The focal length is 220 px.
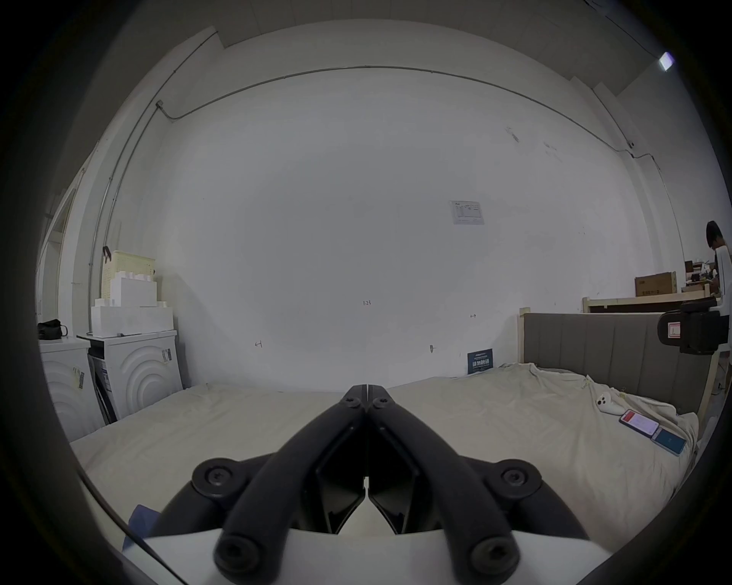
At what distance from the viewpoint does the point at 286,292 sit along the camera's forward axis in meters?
1.143

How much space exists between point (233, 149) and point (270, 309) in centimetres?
126.5

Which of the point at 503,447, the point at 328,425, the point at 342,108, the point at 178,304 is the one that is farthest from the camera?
the point at 342,108

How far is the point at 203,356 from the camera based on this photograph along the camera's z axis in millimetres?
1110

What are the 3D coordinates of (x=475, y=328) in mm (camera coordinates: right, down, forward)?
(634, 205, 1152)

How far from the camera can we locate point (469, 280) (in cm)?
117.1

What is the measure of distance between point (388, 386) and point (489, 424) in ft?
2.095

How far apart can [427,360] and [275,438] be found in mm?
857

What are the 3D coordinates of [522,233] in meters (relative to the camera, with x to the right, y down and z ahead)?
(1.067, -0.410, 1.200)

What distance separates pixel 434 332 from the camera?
1.146 metres

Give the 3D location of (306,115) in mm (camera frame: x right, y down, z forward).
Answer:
(-451, -1328, 1213)

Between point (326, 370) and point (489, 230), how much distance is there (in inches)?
50.80

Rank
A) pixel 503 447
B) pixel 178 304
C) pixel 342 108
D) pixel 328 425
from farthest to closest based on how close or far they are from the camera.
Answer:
pixel 342 108 > pixel 178 304 > pixel 503 447 > pixel 328 425

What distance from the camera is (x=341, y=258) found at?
1.161 metres

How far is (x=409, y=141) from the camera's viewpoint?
1223mm

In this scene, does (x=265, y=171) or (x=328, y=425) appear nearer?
(x=328, y=425)

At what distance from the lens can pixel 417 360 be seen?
1.131m

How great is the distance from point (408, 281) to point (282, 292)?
700mm

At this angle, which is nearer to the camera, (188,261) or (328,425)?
(328,425)

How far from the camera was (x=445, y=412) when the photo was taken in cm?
70.2

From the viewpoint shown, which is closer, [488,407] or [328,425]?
[328,425]

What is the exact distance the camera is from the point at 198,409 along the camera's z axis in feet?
2.237

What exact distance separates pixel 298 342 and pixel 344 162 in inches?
44.06
